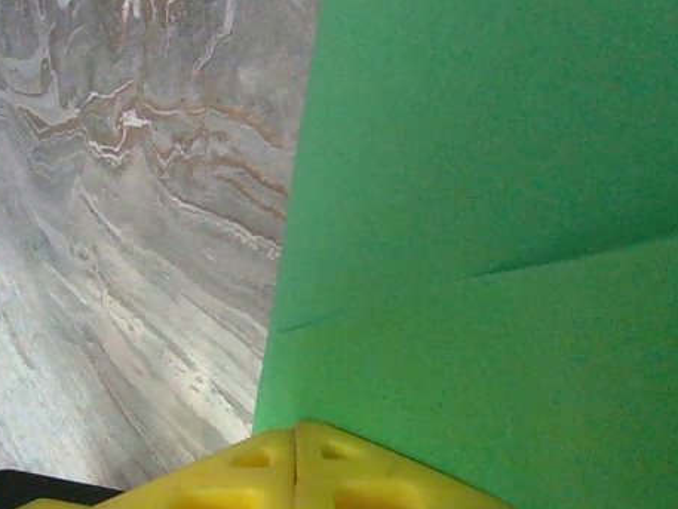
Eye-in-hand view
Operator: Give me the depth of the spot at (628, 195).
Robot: roughly 5.2 centimeters
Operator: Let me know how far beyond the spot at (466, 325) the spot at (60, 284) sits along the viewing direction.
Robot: roughly 10.4 centimeters
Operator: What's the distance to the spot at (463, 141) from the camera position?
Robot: roughly 6.2 centimeters
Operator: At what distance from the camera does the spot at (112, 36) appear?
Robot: roughly 10.9 centimeters
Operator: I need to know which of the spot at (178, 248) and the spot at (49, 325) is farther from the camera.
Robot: the spot at (49, 325)
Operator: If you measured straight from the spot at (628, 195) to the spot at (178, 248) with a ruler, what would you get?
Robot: roughly 8.2 centimeters
